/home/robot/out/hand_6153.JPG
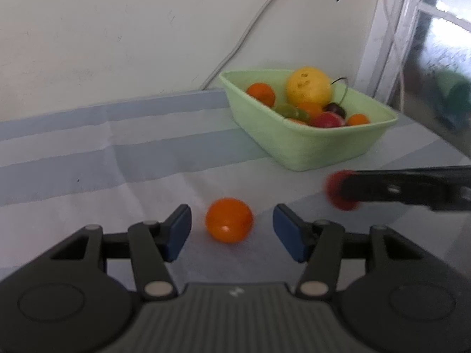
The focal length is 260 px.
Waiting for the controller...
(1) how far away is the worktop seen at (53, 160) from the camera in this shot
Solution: 20cm.
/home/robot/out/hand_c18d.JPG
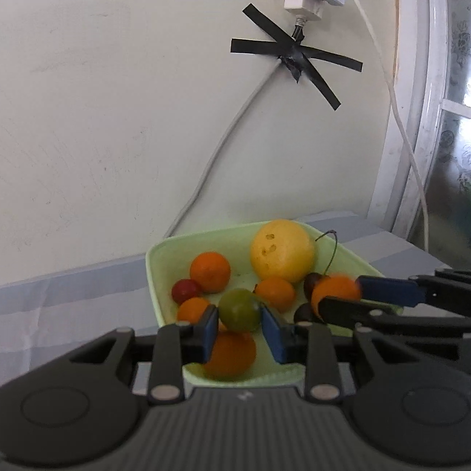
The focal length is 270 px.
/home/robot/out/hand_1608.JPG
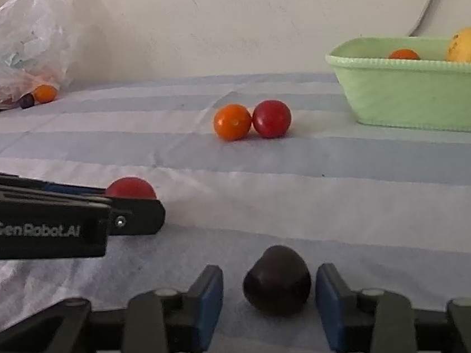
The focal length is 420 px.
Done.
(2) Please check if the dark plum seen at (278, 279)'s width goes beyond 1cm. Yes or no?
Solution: Yes.
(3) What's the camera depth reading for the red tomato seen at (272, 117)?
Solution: 30cm.
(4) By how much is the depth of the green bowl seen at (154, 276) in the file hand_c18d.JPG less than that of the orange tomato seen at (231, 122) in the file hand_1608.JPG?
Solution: 10cm.
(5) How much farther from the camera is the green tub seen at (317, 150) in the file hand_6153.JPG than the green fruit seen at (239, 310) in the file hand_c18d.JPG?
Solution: 8cm.
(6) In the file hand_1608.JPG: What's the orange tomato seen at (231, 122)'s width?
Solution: 3cm.
